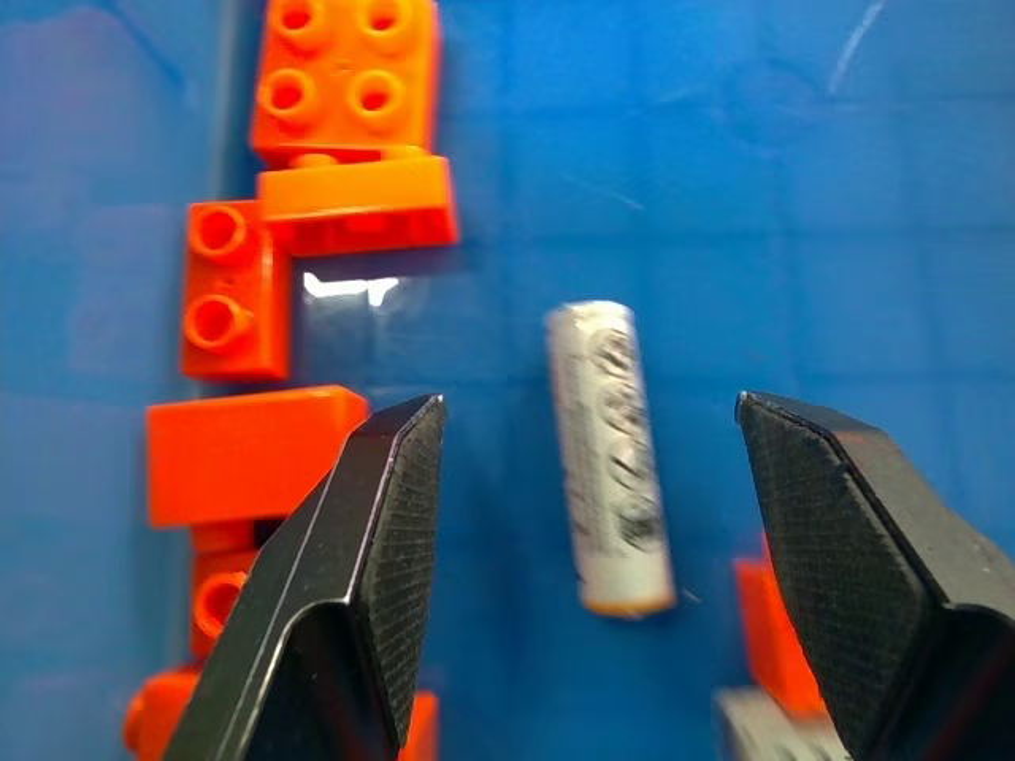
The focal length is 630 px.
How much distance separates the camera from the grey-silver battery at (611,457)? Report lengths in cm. Close to 10.6 centimeters.
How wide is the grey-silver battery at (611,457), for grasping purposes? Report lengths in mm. About 16 millimeters, judging by the image.
